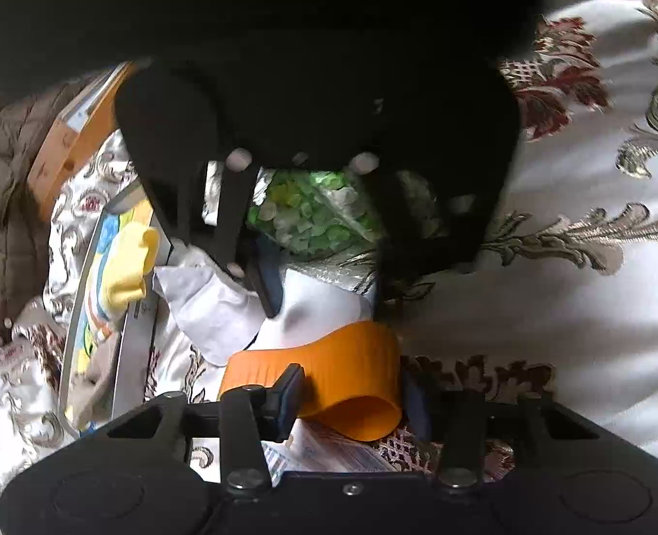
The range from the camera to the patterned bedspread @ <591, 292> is twelve centimetres.
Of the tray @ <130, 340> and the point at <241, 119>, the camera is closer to the point at <241, 119>.
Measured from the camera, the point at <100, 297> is thirty centimetres away.
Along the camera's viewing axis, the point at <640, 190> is twelve centimetres out.
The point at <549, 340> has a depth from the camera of twelve centimetres.
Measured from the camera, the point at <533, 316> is thirteen centimetres away.
